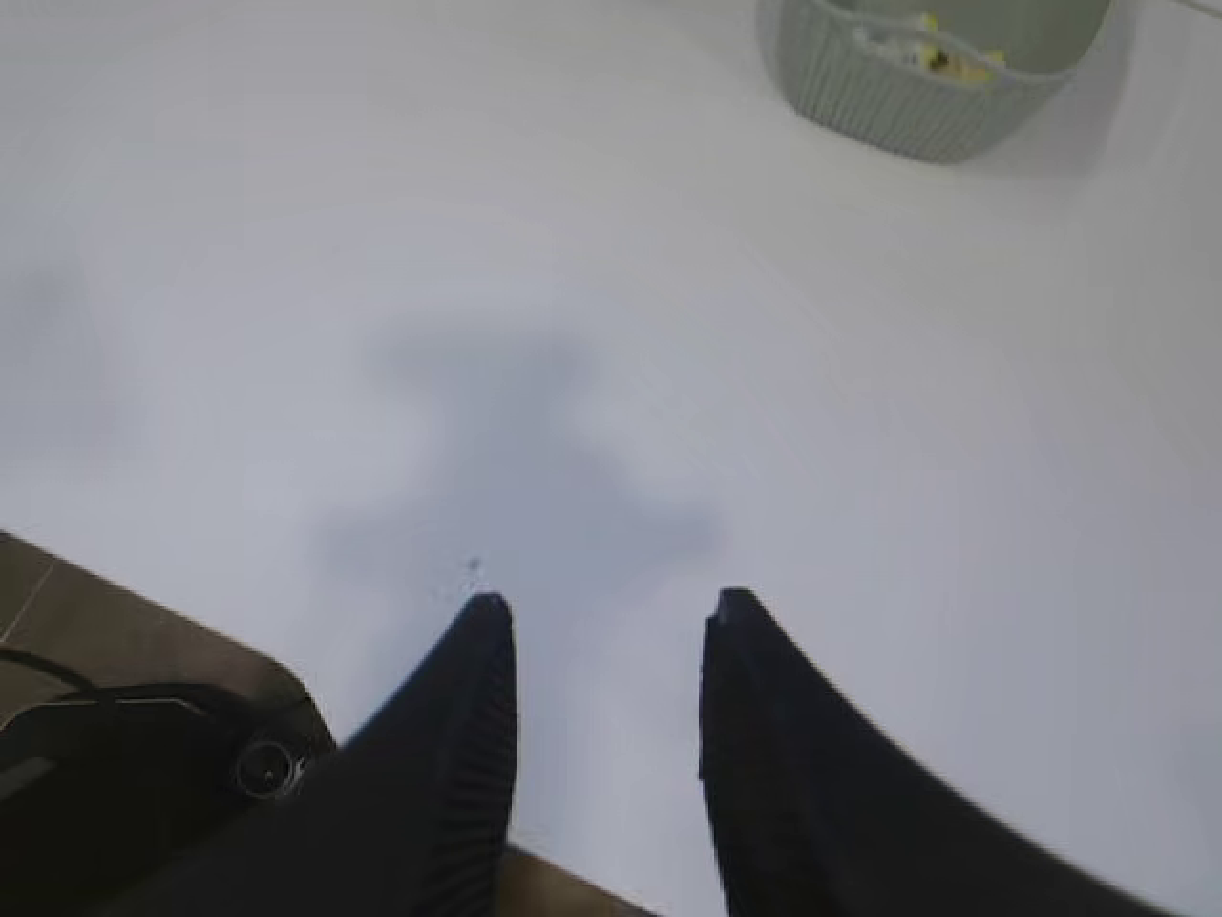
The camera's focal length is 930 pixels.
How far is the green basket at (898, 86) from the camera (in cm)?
47.1
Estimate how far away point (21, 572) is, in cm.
110.4
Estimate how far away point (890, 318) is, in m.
0.482
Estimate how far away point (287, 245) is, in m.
0.474
